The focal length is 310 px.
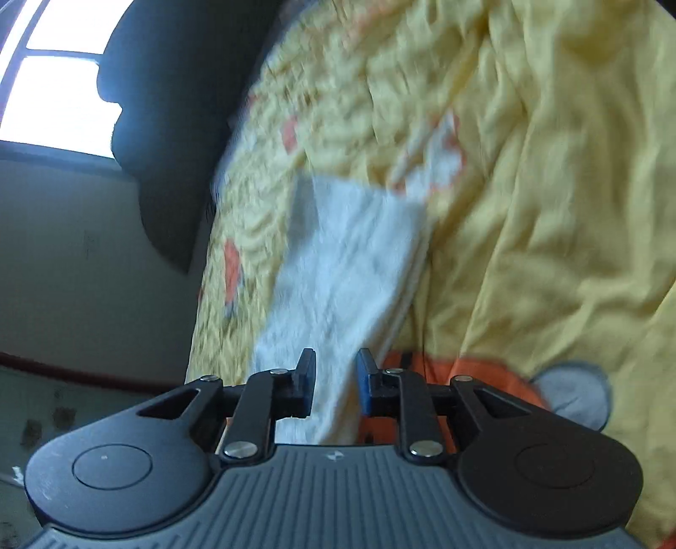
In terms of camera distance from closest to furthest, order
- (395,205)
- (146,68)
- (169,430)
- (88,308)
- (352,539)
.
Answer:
(352,539)
(169,430)
(395,205)
(146,68)
(88,308)

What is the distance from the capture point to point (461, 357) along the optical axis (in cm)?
13.1

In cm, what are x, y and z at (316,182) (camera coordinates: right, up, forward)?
(-1.7, 8.4, 25.0)

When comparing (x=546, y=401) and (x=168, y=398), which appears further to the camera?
(x=546, y=401)

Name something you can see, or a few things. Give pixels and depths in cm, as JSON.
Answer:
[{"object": "yellow bedspread", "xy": [549, 190], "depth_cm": 10.4}]

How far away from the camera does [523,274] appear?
112mm

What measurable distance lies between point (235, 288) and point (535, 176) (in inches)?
17.86

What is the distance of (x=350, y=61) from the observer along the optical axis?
0.271 meters

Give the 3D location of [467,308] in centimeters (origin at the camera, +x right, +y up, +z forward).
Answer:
(6.1, -1.1, 14.0)

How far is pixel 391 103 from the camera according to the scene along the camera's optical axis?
0.211 meters

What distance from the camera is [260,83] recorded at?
26.56 inches

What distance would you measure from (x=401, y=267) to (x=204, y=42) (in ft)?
5.274

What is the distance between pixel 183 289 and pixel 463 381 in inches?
65.47

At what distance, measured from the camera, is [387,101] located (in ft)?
0.705

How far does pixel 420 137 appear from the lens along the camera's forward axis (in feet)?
0.597

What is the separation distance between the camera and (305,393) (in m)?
0.093

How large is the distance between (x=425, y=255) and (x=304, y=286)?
99 millimetres

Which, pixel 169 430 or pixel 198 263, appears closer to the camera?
pixel 169 430
